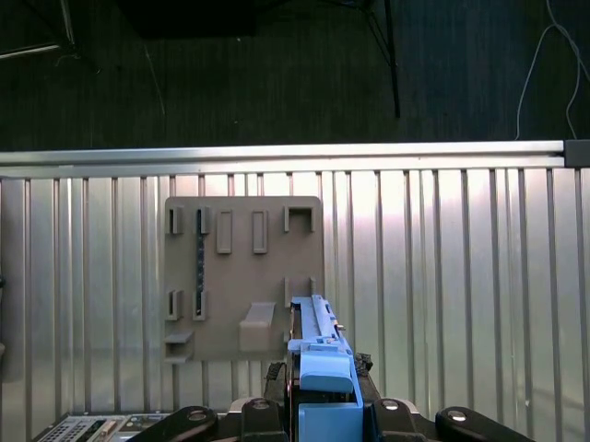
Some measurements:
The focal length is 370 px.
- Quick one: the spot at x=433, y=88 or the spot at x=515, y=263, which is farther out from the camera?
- The spot at x=433, y=88.
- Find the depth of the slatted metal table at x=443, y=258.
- Roughly 0.494 metres.
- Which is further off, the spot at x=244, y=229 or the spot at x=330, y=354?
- The spot at x=244, y=229.
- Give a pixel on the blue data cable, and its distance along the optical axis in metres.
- This image doesn't seem to have a blue data cable in it.
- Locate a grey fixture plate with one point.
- x=241, y=267
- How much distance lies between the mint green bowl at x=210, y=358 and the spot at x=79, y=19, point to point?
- I can't find the mint green bowl in this picture.
